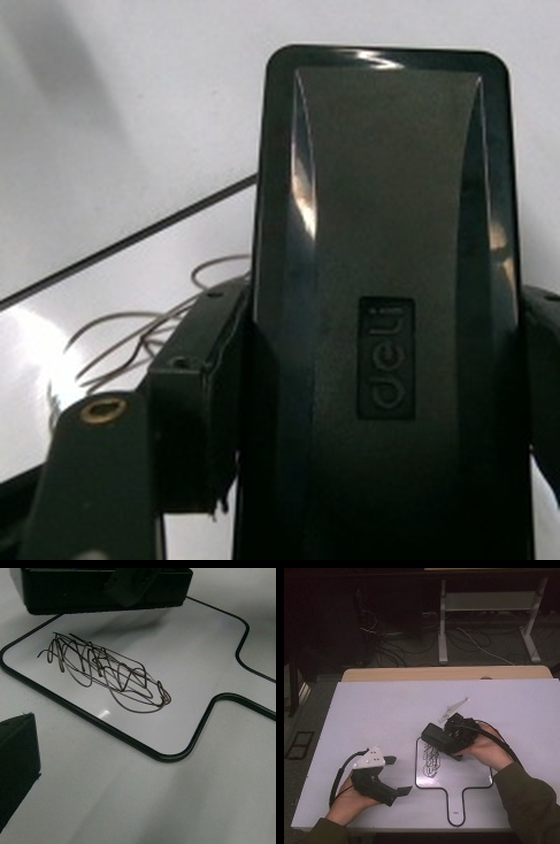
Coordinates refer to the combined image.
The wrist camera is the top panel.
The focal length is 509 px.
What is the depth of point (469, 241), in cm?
8.0
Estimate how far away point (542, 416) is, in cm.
7.4
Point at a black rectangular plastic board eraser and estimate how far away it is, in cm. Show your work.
Pixel: (381, 306)
Edges: (255, 303), (516, 303)
Apparent span = 516 − 255 = 261 px
Actual span ≈ 4.1 cm
Depth = focal length × actual span ÷ apparent span = 509 × 4.1 ÷ 261 = 8.0 cm
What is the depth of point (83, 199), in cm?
17.6
